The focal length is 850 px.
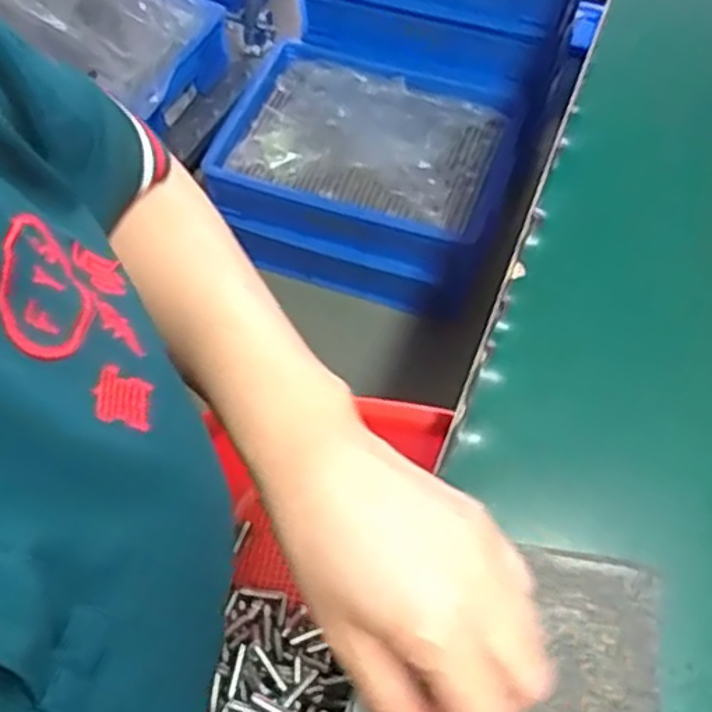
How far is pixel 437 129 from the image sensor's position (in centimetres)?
121.7

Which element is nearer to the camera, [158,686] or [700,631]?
[158,686]

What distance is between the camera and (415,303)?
125.2 cm

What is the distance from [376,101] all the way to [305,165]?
147 mm

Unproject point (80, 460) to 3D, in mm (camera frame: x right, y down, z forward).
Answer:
(-71, 26, 219)

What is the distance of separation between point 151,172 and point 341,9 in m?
0.989

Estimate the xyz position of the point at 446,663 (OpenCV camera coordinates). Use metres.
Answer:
(0.029, 0.099, 0.281)

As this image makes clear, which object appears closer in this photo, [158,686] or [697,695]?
[158,686]

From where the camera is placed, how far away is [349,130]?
1.220 m

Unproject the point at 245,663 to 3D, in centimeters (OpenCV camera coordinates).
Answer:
(-5.8, 15.7, 44.5)

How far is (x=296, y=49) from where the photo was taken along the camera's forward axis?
1307 mm

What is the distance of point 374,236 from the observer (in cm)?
118.3

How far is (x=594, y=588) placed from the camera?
13.89 inches

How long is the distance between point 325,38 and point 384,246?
14.30 inches

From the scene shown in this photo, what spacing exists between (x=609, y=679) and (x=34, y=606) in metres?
0.230

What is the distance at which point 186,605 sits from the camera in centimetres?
24.1

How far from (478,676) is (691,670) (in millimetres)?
109

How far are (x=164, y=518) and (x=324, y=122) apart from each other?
106.5cm

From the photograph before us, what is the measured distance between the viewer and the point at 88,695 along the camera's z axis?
21.5 centimetres

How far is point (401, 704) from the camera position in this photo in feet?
1.004
